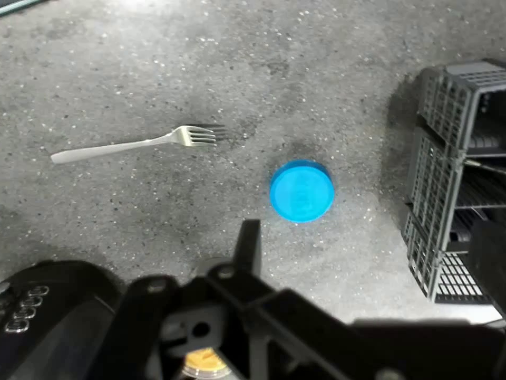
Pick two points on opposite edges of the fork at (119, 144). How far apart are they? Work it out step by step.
Physical size ≈ 16.5 cm
Endpoints: (63, 151), (215, 134)
Size in pixels = √((215 − 63)² + (151 − 134)²) = 153 px
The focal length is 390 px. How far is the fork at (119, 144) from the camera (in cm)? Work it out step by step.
Distance from the camera = focal length × physical size / size in pixels = 390 × 16.5 / 153 = 42.1 cm
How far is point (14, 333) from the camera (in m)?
0.38
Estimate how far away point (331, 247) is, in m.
0.49
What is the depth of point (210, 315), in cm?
11.3
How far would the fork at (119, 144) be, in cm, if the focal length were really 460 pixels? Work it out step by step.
Distance from the camera = focal length × physical size / size in pixels = 460 × 16.5 / 153 = 49.6 cm
